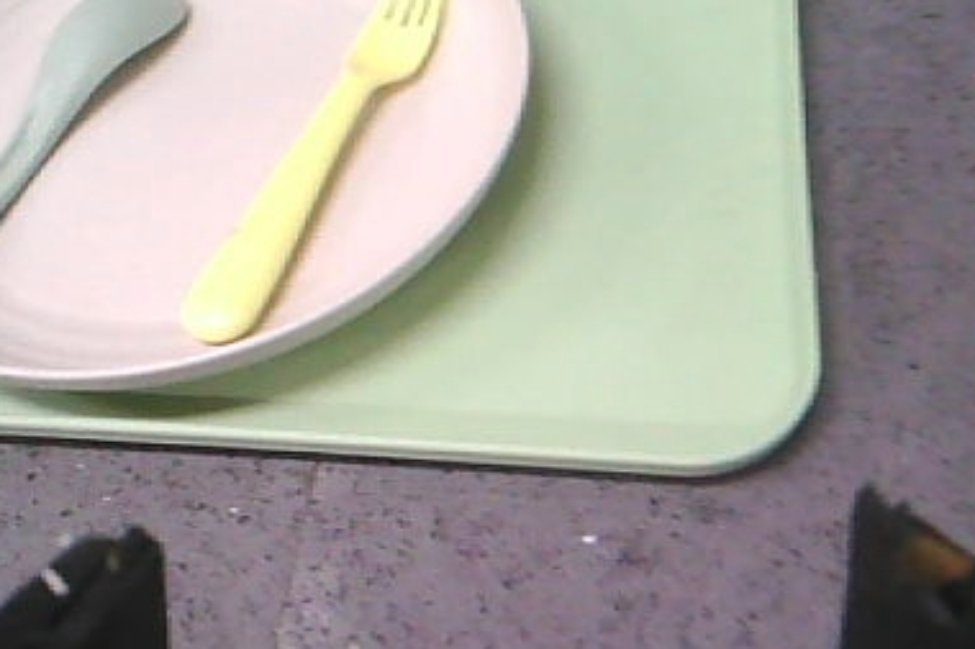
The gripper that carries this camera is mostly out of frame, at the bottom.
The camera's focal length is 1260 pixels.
what sideways move puts the gripper in line with the fork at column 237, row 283? Reply in plain English.
Answer: The lateral offset of the fork from the gripper fingertips is 7 centimeters to the left.
Work out how far left or right the tray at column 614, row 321 is from the claw. Reply in plain English.
Answer: To be in line with the tray, the fingertips should slide 3 centimeters to the right.
Give the sideways, vertical and forward/back distances from the fingertips to the spoon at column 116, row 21. Reply in plain English.
Answer: The arm brings its fingertips to the spoon by translating the gripper 13 centimeters to the left, 0 centimeters up and 33 centimeters forward.
